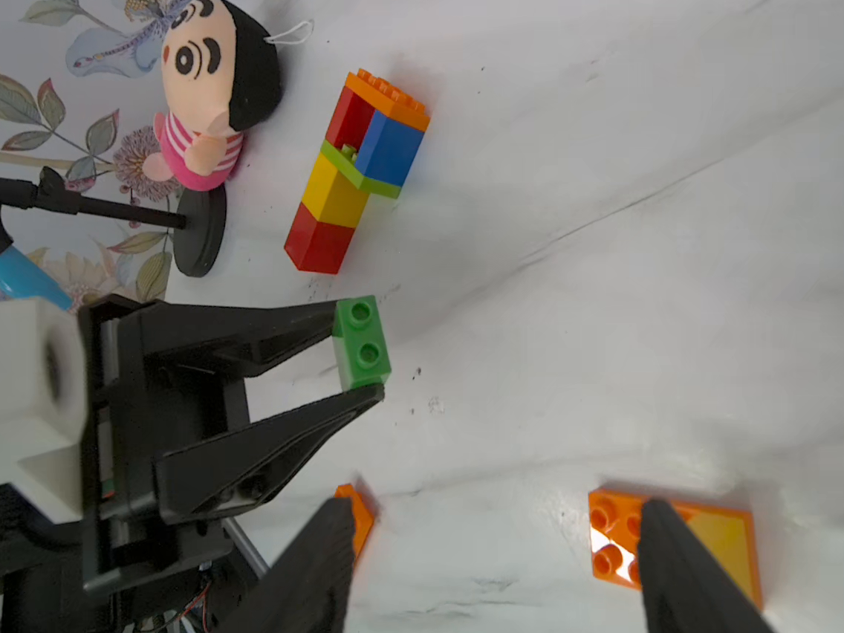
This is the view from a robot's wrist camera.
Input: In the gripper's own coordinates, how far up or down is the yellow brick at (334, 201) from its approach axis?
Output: Down 3.8 centimetres
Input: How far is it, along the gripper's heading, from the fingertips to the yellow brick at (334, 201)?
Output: About 26.4 centimetres
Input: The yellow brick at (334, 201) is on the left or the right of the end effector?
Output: Left
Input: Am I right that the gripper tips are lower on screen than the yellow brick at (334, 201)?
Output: Yes
